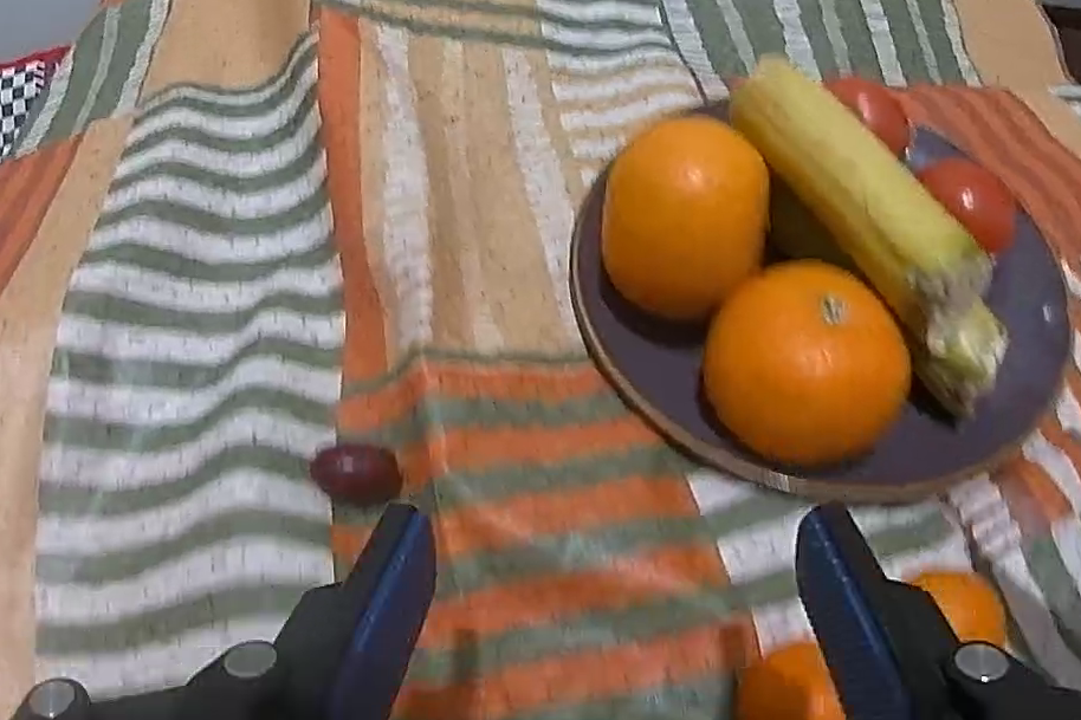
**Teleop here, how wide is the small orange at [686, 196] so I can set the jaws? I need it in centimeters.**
5.2cm

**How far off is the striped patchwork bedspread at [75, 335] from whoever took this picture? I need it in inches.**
8.3in

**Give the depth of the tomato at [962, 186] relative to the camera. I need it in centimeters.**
24.8cm

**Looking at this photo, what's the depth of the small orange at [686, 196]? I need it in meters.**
0.218m

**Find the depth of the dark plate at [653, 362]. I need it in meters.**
0.237m

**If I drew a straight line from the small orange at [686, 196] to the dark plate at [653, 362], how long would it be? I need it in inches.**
2.2in

